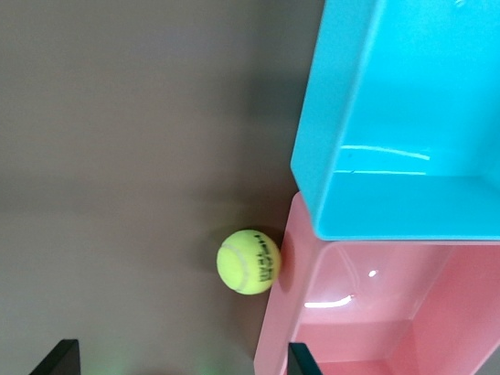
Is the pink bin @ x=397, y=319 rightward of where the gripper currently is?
Yes.
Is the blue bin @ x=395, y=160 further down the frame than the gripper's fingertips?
No.
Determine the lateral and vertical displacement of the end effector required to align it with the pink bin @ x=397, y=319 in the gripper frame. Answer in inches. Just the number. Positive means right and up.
(10.9, -4.6)
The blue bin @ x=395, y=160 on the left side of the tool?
No.
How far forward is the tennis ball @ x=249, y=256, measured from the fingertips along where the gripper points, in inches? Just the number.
6.9
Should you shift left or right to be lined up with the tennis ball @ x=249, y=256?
right
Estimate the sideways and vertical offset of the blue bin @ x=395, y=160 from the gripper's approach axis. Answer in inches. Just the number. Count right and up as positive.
(7.9, 3.9)
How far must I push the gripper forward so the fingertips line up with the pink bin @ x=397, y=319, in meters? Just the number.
0.317
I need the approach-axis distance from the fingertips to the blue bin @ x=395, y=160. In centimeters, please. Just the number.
20.1
